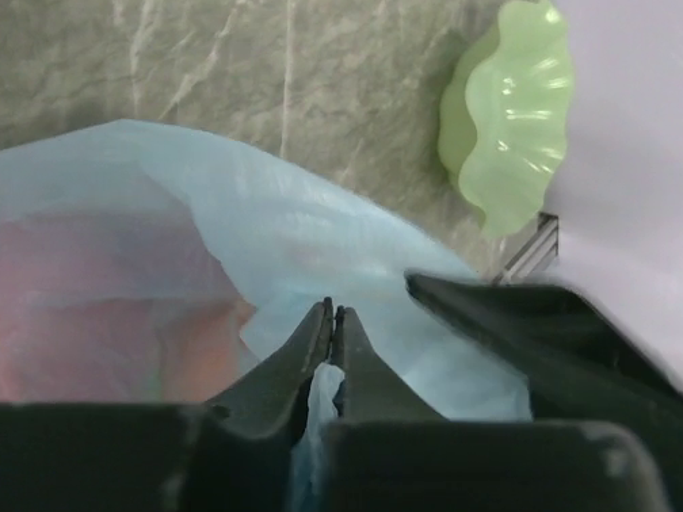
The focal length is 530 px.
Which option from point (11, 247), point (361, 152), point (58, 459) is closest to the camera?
point (58, 459)

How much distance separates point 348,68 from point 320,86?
0.033 meters

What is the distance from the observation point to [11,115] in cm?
24.0

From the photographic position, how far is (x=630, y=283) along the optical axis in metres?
0.776

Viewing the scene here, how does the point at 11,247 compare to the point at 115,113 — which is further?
the point at 115,113

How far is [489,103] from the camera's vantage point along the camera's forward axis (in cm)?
55.6

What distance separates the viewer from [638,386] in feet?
0.585

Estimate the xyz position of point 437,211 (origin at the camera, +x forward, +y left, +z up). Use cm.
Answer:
(53.4, -9.7, 4.5)

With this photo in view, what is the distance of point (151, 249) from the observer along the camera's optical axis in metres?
0.281

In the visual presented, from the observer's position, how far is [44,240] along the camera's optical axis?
0.253 metres

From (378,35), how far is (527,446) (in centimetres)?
41.8

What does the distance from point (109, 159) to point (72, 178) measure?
19mm

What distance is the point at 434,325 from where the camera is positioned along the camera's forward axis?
206 millimetres

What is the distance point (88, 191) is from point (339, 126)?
0.197 metres

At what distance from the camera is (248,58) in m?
0.326

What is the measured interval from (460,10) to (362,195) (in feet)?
0.670

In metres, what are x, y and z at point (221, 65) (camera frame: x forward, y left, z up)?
(0.313, 0.071, 0.112)

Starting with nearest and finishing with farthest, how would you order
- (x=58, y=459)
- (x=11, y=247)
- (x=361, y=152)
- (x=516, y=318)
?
1. (x=58, y=459)
2. (x=516, y=318)
3. (x=11, y=247)
4. (x=361, y=152)

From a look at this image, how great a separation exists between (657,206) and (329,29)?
549mm

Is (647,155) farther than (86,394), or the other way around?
(647,155)

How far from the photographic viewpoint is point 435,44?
0.467 metres

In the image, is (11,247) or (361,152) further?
(361,152)

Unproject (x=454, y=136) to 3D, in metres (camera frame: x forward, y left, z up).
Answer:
(0.462, -0.099, 0.105)
